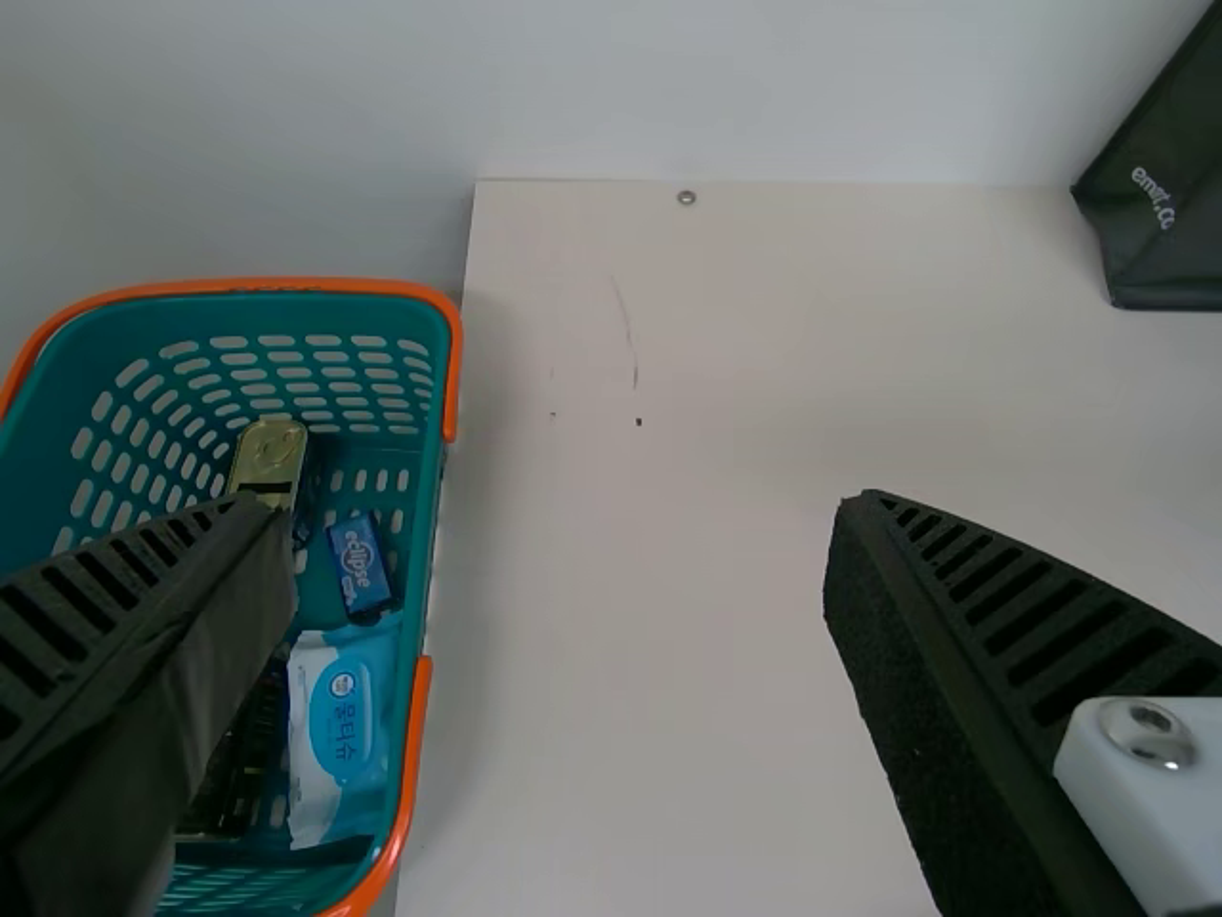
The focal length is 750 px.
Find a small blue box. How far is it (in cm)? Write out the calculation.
Position in the image: (354, 535)
Endpoints: (348, 521), (373, 619)
Apparent size = √((373 − 348)² + (619 − 521)²) = 101 px
Real size ≈ 8.1 cm
Distance = focal length × real size / apparent size = 750 × 8.1 / 101 = 60.1 cm
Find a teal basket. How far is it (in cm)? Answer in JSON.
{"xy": [128, 411], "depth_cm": 51.4}
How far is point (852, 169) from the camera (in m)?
0.586
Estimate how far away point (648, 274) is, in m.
0.556
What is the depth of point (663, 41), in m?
0.489
